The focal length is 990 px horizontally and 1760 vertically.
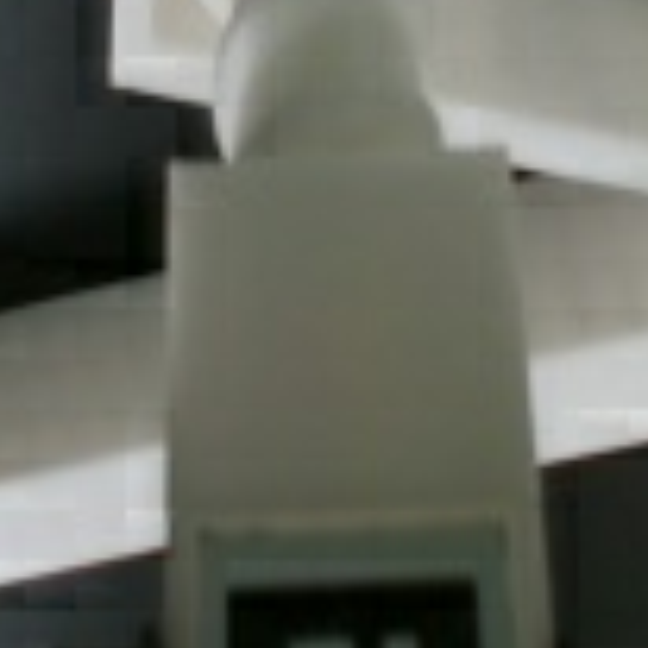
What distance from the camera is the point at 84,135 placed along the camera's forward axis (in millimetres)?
215

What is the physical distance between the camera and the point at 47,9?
0.657ft

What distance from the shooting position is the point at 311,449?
7.7 cm

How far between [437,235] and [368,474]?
0.042 ft

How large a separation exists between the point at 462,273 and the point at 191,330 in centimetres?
2.2

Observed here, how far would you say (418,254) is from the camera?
0.081m

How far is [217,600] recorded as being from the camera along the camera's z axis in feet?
0.244

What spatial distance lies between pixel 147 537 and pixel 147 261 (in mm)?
36

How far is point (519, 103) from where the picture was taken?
7.27 inches

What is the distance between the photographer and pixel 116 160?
0.716 feet

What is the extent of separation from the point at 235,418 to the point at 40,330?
16.6 centimetres

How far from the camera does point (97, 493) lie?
21.8cm

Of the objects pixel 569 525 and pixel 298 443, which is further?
pixel 569 525

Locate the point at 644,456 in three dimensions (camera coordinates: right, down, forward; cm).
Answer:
(8.6, 2.0, 27.1)

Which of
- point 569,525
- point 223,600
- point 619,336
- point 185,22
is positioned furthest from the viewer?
point 569,525

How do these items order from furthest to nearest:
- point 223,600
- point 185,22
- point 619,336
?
point 619,336, point 185,22, point 223,600

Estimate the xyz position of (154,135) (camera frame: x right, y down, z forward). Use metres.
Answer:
(-0.037, -0.023, 0.216)

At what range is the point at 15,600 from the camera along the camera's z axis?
28.6 cm

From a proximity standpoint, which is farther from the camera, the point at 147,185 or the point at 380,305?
the point at 147,185

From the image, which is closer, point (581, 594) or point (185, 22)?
point (185, 22)

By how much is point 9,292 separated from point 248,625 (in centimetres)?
17.6

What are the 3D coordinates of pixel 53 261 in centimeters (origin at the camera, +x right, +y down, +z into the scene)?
(-6.3, -0.8, 23.1)
